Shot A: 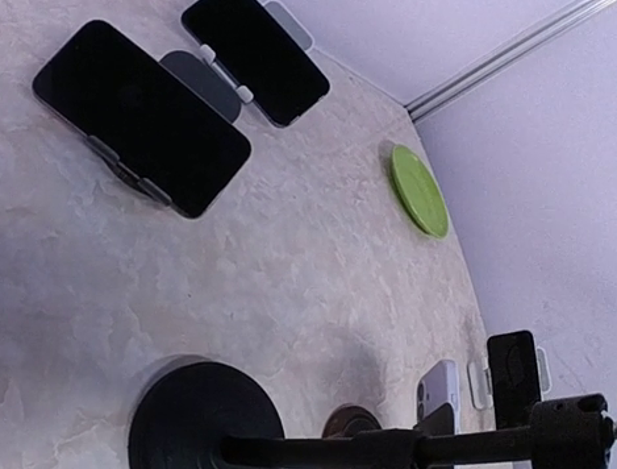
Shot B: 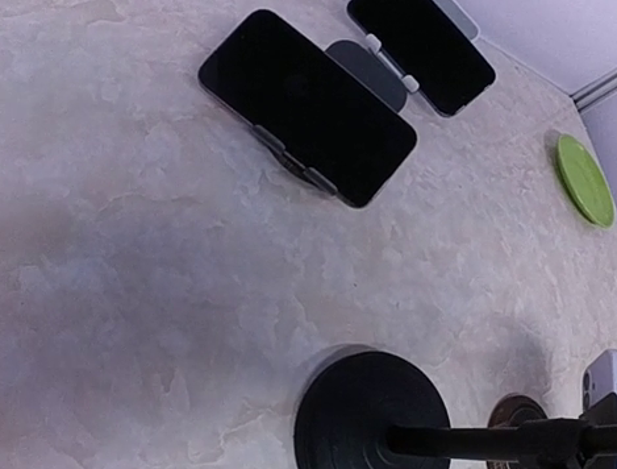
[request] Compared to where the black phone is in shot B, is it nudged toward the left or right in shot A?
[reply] left
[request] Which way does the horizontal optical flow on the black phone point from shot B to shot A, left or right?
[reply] left
